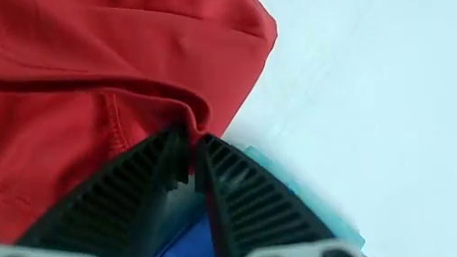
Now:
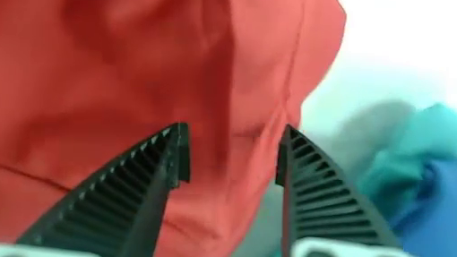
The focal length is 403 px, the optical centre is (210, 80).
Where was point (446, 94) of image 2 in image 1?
[263, 141]
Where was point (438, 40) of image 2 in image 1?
[258, 107]
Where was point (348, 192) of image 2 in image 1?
on the gripper
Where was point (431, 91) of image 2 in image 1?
[253, 139]
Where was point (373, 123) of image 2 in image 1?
hidden
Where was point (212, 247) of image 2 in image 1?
hidden
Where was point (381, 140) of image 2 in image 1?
hidden
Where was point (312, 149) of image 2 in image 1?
on the gripper
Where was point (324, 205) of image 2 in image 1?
on the gripper
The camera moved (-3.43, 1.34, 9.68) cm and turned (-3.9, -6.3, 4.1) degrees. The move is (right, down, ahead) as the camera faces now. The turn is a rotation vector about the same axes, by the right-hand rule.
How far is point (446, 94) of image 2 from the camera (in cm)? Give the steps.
Same point in image 1: (263, 141)
Lens distortion: small
Corrected for the turn = (263, 141) rotated by (3.9, 6.3, -4.1) degrees = (312, 109)
Parallax in x = 312 - 446 = -134 px
Pixels from centre = 312 - 210 = 102 px
Depth = (focal length × move right - pixels from centre × move ahead) / parallax = (403 × (-3.43) - 102 × 9.68) / (-134) = (-1382.29 - 987.36) / (-134) = -2369.65 / (-134) = 17.7 cm
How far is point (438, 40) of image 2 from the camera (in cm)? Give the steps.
Same point in image 1: (258, 107)
Lens distortion: small
Corrected for the turn = (258, 107) rotated by (3.9, 6.3, -4.1) degrees = (304, 75)
Parallax in x = 304 - 438 = -134 px
Pixels from centre = 304 - 210 = 94 px
Depth = (focal length × move right - pixels from centre × move ahead) / parallax = (403 × (-3.43) - 94 × 9.68) / (-134) = (-1382.29 - 909.92) / (-134) = -2292.21 / (-134) = 17.1 cm
